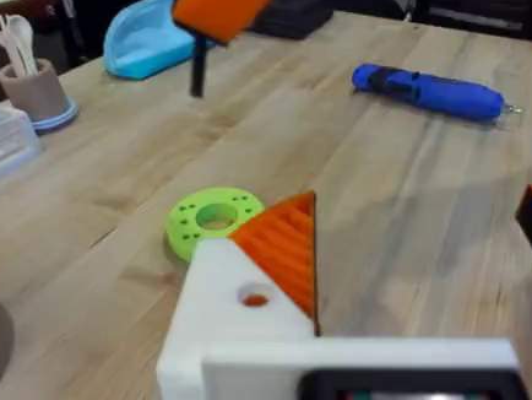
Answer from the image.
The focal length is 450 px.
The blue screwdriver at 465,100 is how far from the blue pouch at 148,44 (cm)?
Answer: 45.9 cm
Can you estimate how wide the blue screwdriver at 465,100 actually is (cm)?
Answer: 4.2 cm
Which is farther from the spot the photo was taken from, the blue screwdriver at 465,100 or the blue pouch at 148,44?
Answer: the blue pouch
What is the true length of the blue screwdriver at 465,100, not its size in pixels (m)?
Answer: 0.230 m
